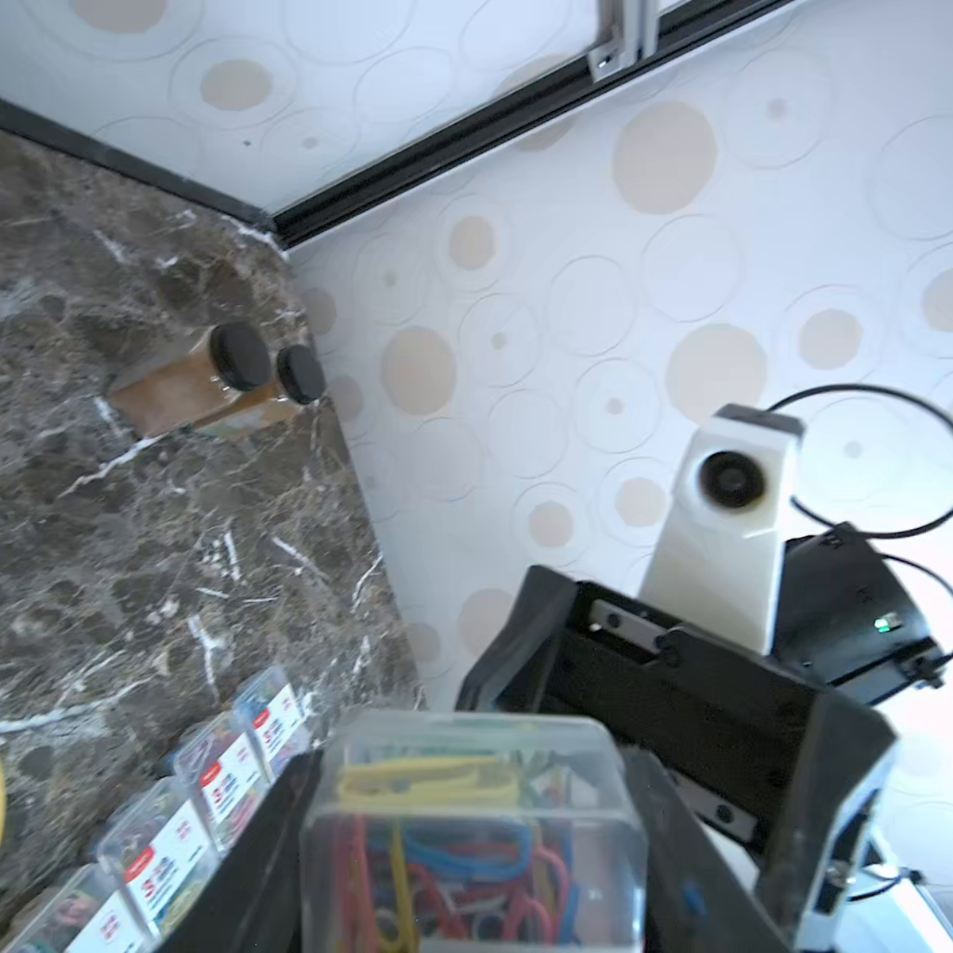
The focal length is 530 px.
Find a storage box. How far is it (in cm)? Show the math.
Pixel: (472, 835)
Endpoints: (302, 831), (642, 831)
Span in the image = 642 − 302 = 340 px
Actual span ≈ 4.5 cm
Distance = focal length × actual span / span in the image = 530 × 4.5 / 340 = 7.0 cm
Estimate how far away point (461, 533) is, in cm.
70.9
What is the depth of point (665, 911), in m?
0.069
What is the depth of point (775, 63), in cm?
53.2
